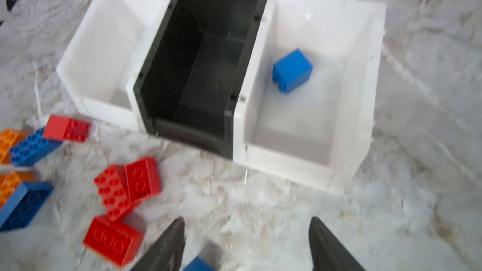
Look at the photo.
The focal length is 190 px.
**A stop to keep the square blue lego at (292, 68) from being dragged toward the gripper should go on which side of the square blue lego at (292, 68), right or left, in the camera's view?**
Left.

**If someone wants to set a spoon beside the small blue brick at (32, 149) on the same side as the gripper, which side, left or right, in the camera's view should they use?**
Right.

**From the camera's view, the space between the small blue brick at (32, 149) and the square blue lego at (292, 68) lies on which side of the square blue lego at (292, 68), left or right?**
Left.

